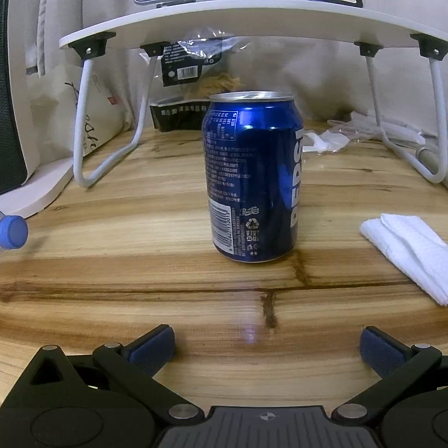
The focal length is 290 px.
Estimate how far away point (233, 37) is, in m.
0.458
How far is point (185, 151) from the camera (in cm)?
43.5
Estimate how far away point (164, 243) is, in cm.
22.9
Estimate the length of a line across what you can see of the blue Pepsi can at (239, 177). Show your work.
Physical size: about 6.0 cm
Opposite edges: (206, 177), (300, 177)
Apparent size = 300 - 206 = 94 px
